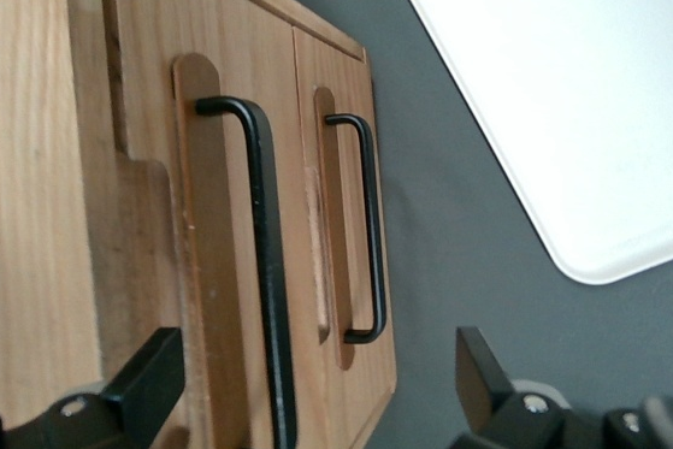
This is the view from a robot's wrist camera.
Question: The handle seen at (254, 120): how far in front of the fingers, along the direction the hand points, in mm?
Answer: 48

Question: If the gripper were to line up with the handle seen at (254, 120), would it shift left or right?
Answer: left

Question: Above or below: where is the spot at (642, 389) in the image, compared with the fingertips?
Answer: below

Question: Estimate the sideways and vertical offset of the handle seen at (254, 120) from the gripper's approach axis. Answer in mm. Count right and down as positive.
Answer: -28, -71

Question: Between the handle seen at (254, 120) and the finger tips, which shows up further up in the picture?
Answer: the handle seen at (254, 120)

